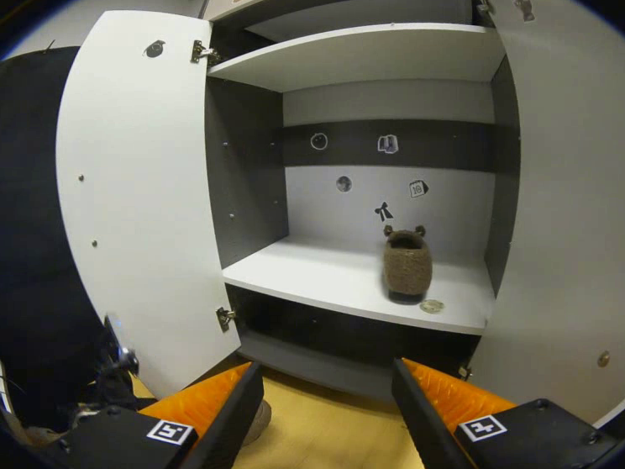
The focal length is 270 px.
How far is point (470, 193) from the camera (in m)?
0.50
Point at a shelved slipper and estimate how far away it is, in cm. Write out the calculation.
Location: (408, 266)
Endpoints: (382, 264), (432, 265)
Size in pixels = √((432 - 382)² + (265 - 264)²) = 50 px
Actual size ≈ 7.6 cm
Depth = focal length × actual size / size in pixels = 270 × 7.6 / 50 = 41.0 cm
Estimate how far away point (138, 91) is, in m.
0.26
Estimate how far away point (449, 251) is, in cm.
56.0
